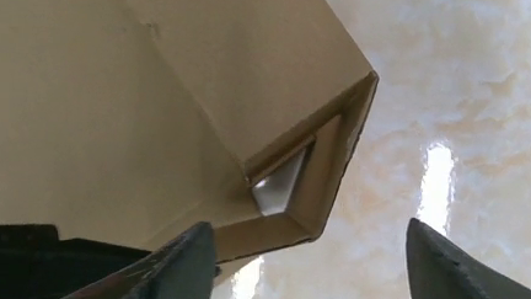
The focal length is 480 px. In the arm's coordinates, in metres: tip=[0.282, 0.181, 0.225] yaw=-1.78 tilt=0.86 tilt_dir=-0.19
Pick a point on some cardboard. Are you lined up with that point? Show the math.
Cardboard: at (139, 53)
Where the gripper would land, going straight down: (314, 214)
Gap right in the picture ≈ -0.133 m
Gap up in the picture ≈ 0.098 m
Picture right, in the arm's axes = (cos(yaw), sin(yaw)) = (cos(-1.78), sin(-1.78)) = (-0.208, -0.978)
Picture up, in the arm's axes = (-sin(yaw), cos(yaw)) = (0.978, -0.208)
Move = gap right * picture right + gap up * picture up = -0.133 * (-0.208, -0.978) + 0.098 * (0.978, -0.208) = (0.124, 0.110) m
Goal = tip + move = (0.282, 0.181) + (0.124, 0.110) = (0.406, 0.291) m
Distance to move = sqrt(0.124^2 + 0.110^2) = 0.166 m
Lined up (within 0.02 m)? 0.166 >= 0.02, so no
